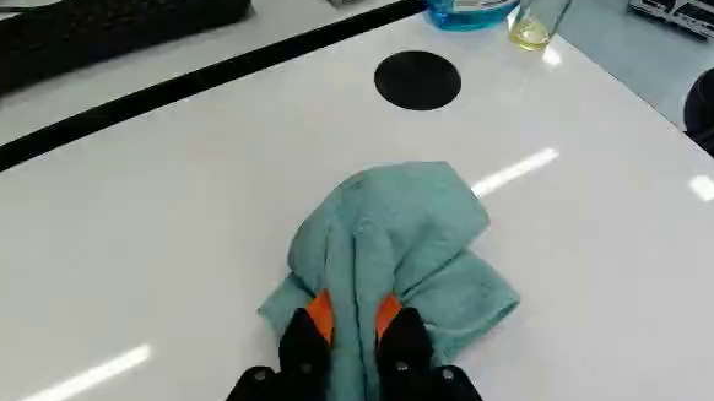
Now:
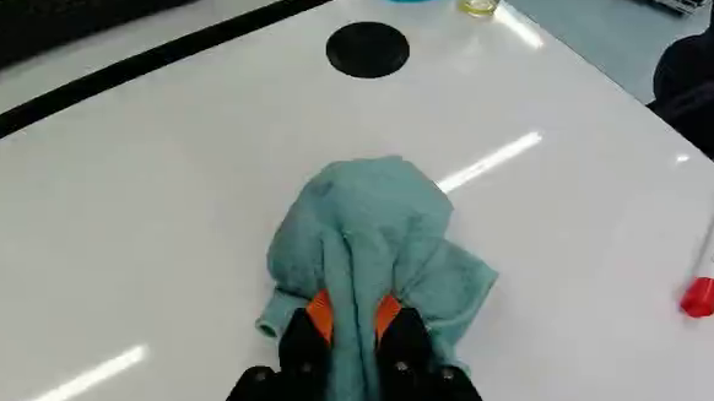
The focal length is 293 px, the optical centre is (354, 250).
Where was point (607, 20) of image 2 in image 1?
[632, 43]
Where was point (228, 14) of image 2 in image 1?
[274, 37]
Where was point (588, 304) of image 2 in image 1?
[660, 372]
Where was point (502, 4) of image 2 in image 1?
[555, 38]
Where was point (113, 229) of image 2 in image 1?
[153, 263]
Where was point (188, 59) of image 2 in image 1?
[232, 82]
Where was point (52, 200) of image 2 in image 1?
[89, 227]
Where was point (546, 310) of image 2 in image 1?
[616, 377]
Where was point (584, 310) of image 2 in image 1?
[656, 378]
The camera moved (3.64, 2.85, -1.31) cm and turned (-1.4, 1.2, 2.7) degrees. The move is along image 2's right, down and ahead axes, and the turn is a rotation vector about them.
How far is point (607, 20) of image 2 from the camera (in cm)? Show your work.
In image 1: (632, 43)
Lens distortion: too large to triangulate
Estimated depth: about 157.9 cm
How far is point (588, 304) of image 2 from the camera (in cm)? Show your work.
In image 1: (660, 372)
Lens distortion: too large to triangulate
Estimated depth: about 21.2 cm
